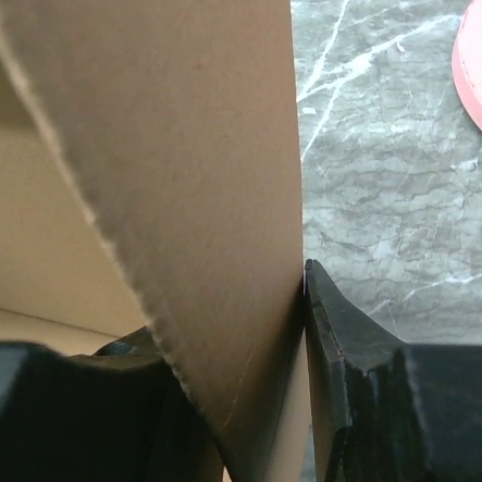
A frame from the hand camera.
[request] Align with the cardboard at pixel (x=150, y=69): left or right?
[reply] left
